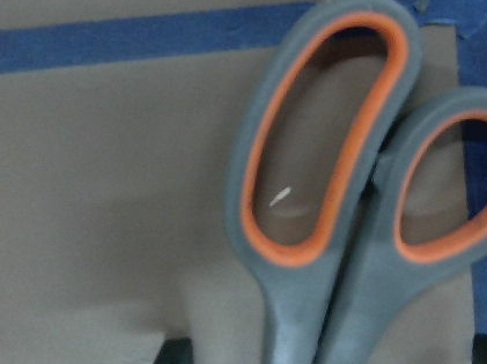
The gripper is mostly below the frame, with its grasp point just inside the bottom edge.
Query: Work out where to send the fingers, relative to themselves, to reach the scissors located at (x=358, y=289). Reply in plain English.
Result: 0.3 inches to the right, 1.0 inches up and 0.6 inches back in the gripper frame.
